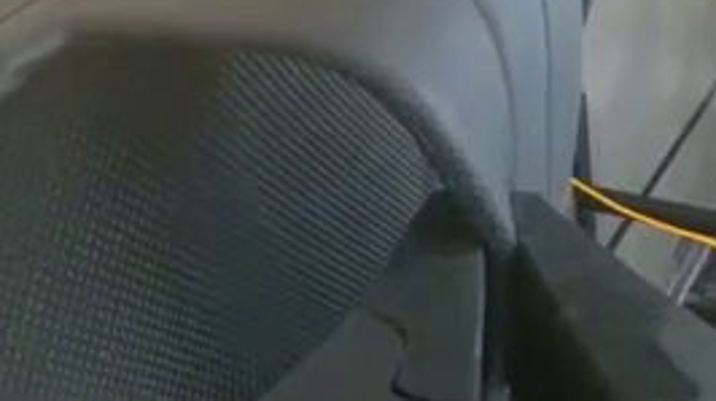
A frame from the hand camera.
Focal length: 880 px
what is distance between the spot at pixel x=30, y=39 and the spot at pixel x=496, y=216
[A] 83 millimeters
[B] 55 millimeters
[B]
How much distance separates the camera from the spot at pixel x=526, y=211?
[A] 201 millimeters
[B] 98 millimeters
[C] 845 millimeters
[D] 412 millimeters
[B]
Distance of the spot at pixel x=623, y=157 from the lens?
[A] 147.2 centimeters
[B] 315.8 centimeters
[B]
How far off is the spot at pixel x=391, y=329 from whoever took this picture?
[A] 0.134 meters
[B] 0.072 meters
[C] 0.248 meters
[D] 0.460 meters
[B]
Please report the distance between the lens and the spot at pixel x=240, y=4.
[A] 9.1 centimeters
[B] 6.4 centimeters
[A]
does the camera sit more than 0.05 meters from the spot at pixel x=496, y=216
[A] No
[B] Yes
[B]
